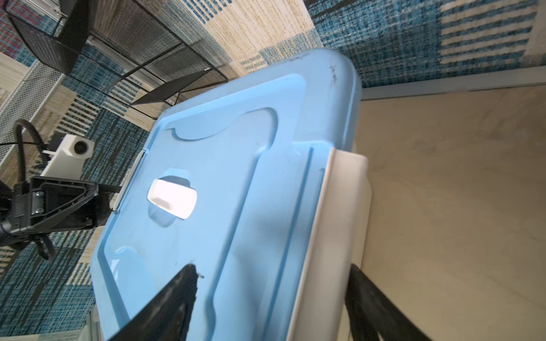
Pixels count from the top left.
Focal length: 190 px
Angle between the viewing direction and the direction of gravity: 44 deg
